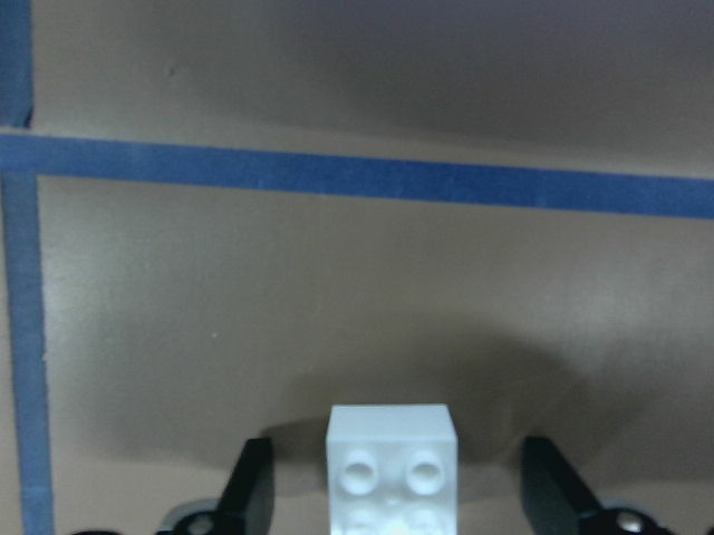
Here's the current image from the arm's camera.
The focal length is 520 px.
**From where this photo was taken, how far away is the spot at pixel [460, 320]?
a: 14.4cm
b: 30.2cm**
a

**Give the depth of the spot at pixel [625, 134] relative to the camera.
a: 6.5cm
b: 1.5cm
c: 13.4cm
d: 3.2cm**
c

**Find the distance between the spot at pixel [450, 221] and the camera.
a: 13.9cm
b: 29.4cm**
a

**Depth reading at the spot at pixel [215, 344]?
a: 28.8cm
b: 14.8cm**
b

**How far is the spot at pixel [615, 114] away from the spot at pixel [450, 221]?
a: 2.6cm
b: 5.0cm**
b

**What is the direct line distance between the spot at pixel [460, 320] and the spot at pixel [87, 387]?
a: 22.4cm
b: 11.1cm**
b

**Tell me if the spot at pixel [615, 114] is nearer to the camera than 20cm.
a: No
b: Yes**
b

